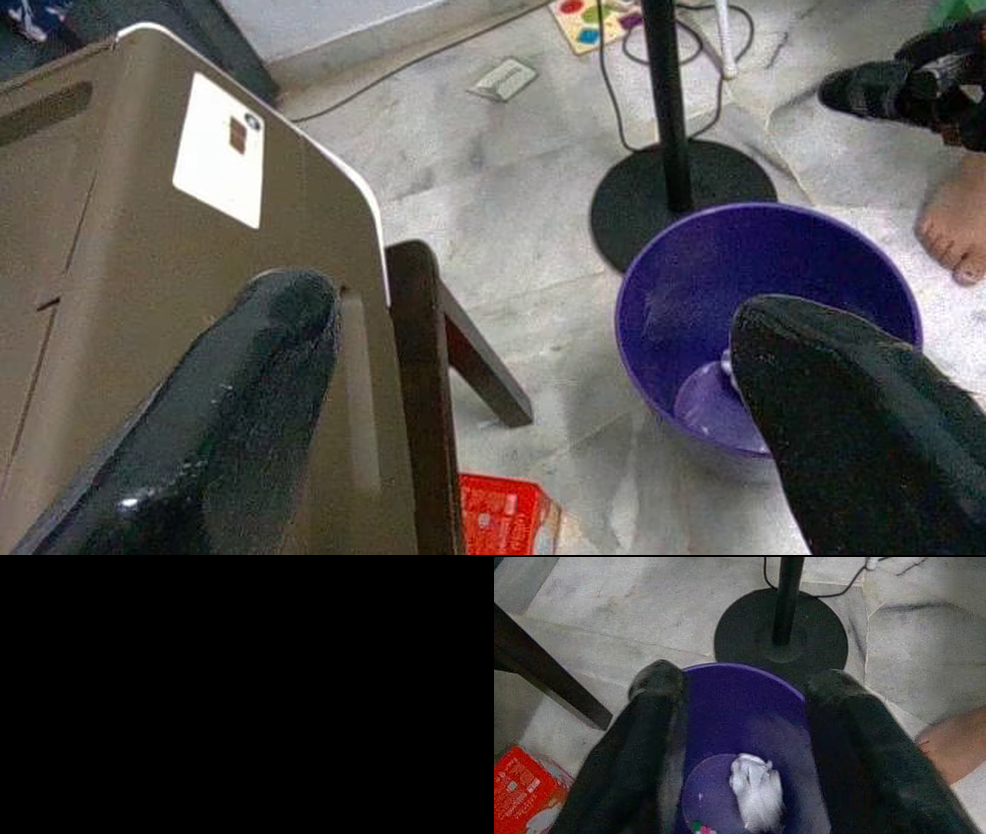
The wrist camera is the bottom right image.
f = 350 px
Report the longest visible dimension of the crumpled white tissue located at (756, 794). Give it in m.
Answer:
I'd put the crumpled white tissue located at (756, 794) at 0.124 m.
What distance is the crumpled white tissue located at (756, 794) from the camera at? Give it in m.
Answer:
0.607 m from the camera.
